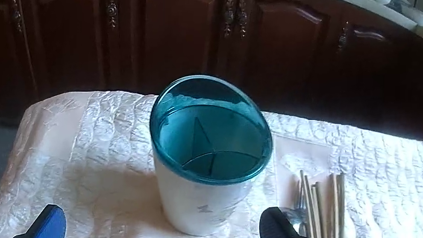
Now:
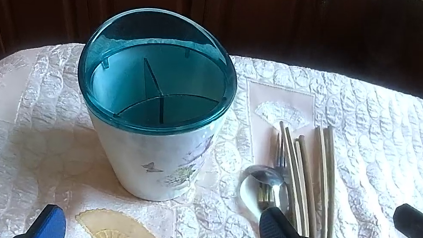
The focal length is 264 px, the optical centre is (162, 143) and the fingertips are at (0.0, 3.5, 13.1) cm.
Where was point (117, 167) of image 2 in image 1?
[168, 207]
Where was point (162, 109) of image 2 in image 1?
[212, 162]
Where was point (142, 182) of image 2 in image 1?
[189, 220]
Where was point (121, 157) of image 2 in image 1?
[174, 199]
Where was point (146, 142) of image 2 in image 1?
[199, 189]
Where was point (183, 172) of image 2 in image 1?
[226, 213]
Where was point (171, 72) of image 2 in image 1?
[218, 131]
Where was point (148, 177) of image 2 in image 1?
[196, 216]
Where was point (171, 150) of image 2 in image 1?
[223, 196]
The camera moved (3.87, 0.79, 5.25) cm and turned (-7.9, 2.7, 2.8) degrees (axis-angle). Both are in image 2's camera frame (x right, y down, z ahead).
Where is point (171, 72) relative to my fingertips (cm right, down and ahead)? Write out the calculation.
In image 1: (218, 131)
Lens distortion: small
Corrected for the turn = (218, 131) rotated by (7.9, -2.7, -2.8) degrees = (204, 92)
Disparity in x = 204 - 171 = 33 px
Pixels from centre = 204 - 162 = 42 px
Depth = (focal length * move right - pixels from centre * move ahead) / disparity = (264 * 3.87 - 42 * 5.25) / 33 = (1021.68 - 220.5) / 33 = 801.18 / 33 = 24.3 cm
Right of the camera = (x - centre x) * depth / focal length = (171 - 162) * 24.3 / 264 = 0.8 cm
Down from the camera = (y - centre y) * depth / focal length = (72 - 143) * 24.3 / 264 = -6.5 cm
Offset = (right, down, depth) - fingertips = (0.8, -6.5, 24.3) - (0.0, 3.5, 13.1) = (0.8, -10.0, 11.2) cm
If I closed now, would that point be between the fingertips? no
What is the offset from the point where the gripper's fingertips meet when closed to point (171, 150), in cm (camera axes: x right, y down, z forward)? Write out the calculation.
In image 1: (223, 196)
Lens distortion: small
Corrected for the turn = (223, 196) rotated by (7.9, -2.7, -2.8) degrees = (211, 156)
Disparity in x = 211 - 171 = 40 px
Pixels from centre = 211 - 162 = 49 px
Depth = (focal length * move right - pixels from centre * move ahead) / disparity = (264 * 3.87 - 49 * 5.25) / 40 = (1021.68 - 257.25) / 40 = 764.43 / 40 = 19.1 cm
Right of the camera = (x - centre x) * depth / focal length = (171 - 162) * 19.1 / 264 = 0.7 cm
Down from the camera = (y - centre y) * depth / focal length = (150 - 143) * 19.1 / 264 = 0.5 cm
Offset = (right, down, depth) - fingertips = (0.7, 0.5, 19.1) - (0.0, 3.5, 13.1) = (0.7, -3.0, 6.0) cm
If I closed now, would that point be between the fingertips? no
